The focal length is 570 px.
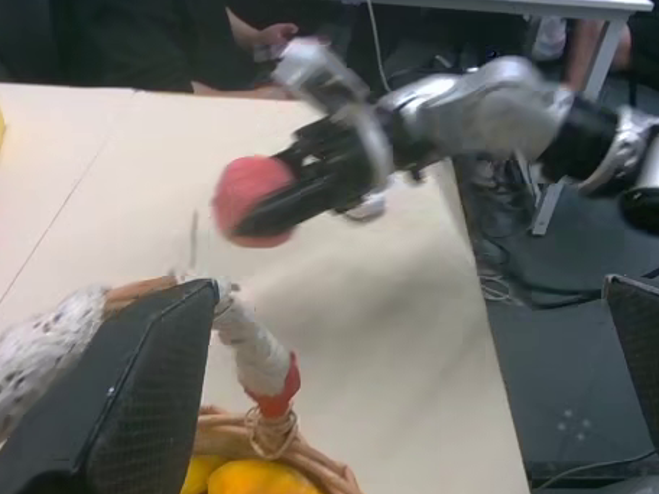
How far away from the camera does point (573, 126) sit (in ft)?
1.24

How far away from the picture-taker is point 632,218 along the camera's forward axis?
0.39m

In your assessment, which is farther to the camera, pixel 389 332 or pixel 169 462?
pixel 389 332

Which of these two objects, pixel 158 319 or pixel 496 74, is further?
pixel 496 74

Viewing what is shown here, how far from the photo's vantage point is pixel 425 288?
478mm

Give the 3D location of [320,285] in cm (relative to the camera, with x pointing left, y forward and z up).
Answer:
(0.8, 47.3, -3.2)

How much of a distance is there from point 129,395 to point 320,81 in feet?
1.00

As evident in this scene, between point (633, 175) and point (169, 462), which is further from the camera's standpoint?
point (633, 175)

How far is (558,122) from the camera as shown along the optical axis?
0.38 meters

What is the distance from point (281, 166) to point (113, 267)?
0.623ft

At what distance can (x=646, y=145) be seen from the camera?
0.38 m

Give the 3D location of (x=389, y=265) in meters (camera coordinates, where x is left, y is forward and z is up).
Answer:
(-0.051, 0.498, -0.016)

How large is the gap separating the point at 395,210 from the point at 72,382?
1.633 feet

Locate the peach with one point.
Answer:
(252,201)

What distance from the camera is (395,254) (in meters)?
0.51

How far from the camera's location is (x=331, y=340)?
1.411ft

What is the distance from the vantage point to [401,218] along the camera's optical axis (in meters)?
0.55

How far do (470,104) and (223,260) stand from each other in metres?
0.24
